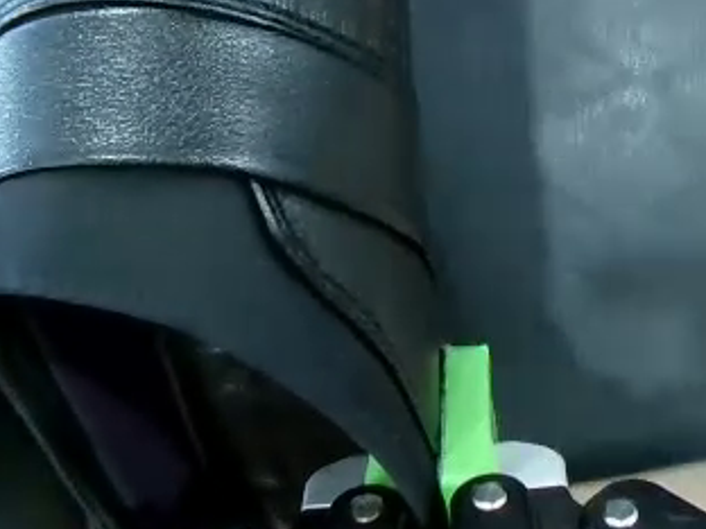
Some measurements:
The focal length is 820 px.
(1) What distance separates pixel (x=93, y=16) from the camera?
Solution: 10.0cm
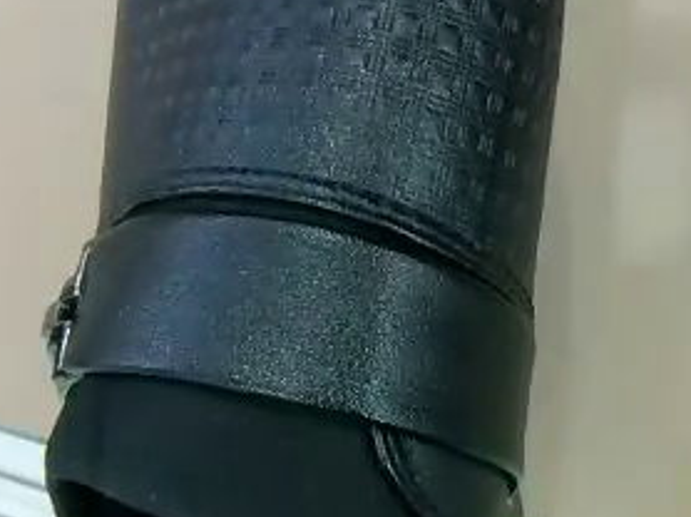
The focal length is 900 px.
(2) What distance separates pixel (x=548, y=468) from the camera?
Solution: 26.0cm
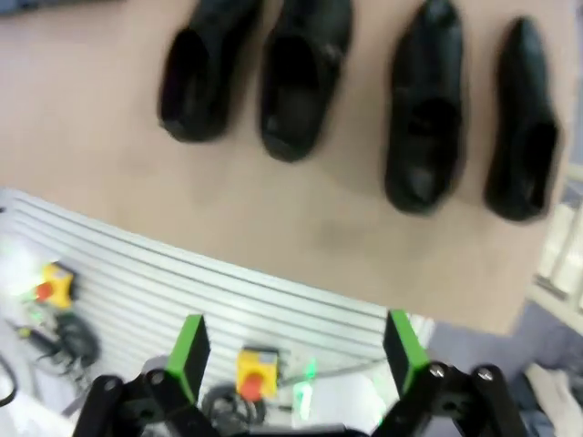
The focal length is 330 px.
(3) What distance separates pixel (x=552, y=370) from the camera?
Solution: 121.9cm
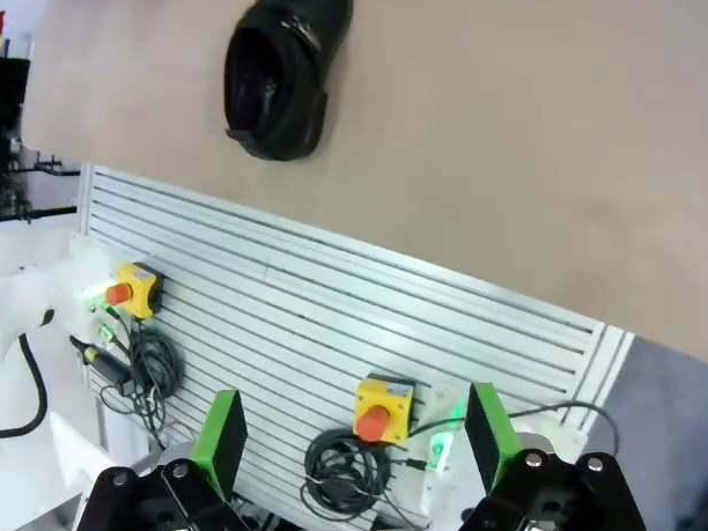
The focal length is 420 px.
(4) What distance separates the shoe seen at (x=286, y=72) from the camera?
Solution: 34.2cm
